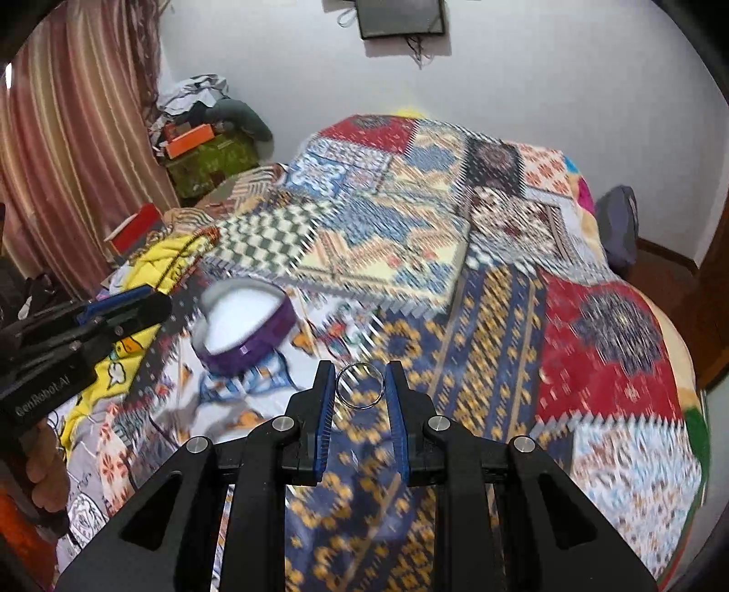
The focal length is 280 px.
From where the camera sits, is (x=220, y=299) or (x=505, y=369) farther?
(x=220, y=299)

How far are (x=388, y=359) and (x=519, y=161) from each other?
1.969ft

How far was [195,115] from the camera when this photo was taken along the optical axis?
1116mm

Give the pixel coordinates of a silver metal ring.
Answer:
(359, 385)

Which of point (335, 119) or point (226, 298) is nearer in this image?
point (226, 298)

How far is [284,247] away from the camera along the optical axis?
0.329m

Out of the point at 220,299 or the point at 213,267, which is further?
the point at 213,267

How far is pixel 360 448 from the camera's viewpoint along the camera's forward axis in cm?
18.0

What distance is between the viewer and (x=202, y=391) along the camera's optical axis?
21.1 centimetres

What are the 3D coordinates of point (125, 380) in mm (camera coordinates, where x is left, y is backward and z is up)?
(409, -363, -141)

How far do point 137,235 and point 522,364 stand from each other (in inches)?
53.05

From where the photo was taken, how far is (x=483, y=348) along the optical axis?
218 millimetres

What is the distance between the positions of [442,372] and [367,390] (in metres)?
0.063

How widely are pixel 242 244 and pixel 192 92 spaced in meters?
1.566

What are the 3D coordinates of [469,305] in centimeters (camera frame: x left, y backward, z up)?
(-10.1, -23.4, -0.4)

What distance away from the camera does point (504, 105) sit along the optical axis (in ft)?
3.115

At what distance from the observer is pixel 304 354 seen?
24.1cm

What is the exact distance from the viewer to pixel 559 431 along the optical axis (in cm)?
13.6
